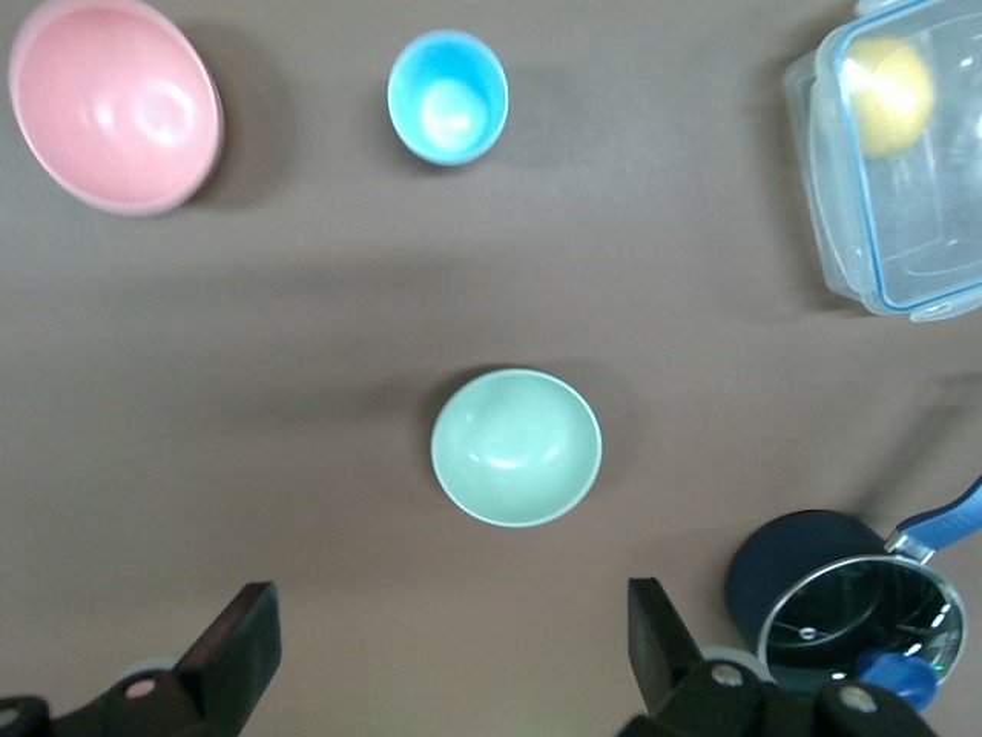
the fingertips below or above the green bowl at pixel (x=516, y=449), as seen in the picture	Below.
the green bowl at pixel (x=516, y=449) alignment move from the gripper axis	Right by 3.3 cm; down by 5.0 cm.
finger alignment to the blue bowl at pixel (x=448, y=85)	Left by 2.1 cm; up by 23.9 cm.
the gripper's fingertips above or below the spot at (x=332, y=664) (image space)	Above.
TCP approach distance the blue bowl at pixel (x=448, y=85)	30.7 cm.
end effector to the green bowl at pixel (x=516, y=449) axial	35.5 cm.
